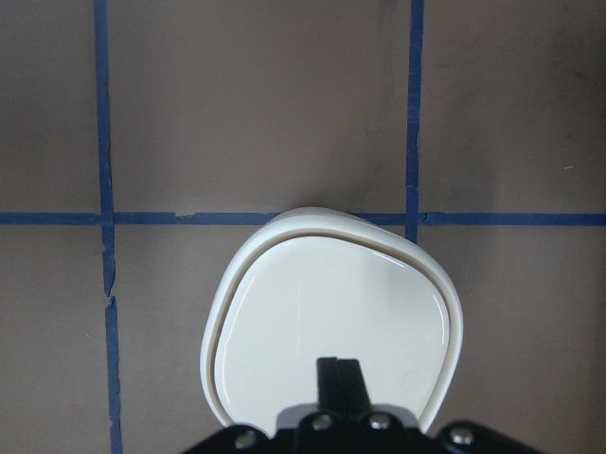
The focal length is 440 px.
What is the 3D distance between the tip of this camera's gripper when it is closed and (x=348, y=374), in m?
0.019

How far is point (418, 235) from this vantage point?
0.355 metres

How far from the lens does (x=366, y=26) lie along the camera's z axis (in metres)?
0.334

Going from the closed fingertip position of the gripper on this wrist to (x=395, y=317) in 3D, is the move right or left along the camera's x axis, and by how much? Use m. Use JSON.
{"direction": "right", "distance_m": 0.033}

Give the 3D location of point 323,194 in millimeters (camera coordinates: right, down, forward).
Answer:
(12, -24, 349)

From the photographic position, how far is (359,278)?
0.216 meters

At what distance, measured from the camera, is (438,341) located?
22.3cm

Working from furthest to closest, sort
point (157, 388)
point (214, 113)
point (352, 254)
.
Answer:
point (157, 388)
point (214, 113)
point (352, 254)

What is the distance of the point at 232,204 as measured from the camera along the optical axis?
350 millimetres

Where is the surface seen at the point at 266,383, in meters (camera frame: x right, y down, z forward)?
(-0.022, 0.082, 0.224)

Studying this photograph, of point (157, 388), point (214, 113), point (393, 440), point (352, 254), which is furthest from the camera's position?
point (157, 388)

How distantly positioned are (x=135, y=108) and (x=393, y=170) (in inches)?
8.14

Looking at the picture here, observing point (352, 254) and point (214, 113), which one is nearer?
point (352, 254)

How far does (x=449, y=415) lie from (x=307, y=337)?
8.81 inches

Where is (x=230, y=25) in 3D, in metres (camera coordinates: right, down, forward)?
(-0.059, -0.152, 0.332)

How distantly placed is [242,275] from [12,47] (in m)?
0.275

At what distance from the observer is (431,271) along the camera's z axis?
0.720 feet

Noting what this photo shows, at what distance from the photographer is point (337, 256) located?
0.702ft

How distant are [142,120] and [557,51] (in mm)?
327

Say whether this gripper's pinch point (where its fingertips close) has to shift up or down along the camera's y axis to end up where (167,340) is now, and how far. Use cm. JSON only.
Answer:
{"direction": "down", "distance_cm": 3.7}

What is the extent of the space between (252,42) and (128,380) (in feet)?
0.967

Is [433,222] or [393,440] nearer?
[393,440]

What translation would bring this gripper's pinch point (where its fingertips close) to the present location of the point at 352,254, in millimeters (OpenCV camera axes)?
(11, -45, 55)

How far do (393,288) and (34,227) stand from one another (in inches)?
11.63

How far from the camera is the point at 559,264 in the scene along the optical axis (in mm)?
359

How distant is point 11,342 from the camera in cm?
36.3

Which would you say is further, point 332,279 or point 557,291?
point 557,291
